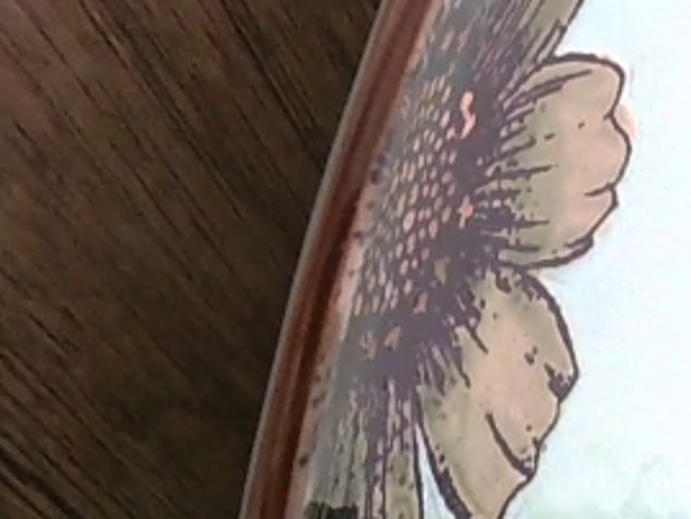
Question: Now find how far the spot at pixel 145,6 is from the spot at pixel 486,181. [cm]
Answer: ~4.3 cm

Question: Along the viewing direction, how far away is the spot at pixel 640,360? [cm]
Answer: ~15.6 cm

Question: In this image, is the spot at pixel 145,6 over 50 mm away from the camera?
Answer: Yes

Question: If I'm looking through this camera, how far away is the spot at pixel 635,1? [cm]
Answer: ~13.0 cm

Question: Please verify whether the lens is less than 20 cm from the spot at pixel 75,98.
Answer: Yes

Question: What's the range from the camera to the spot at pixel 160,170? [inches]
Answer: ~3.7 in

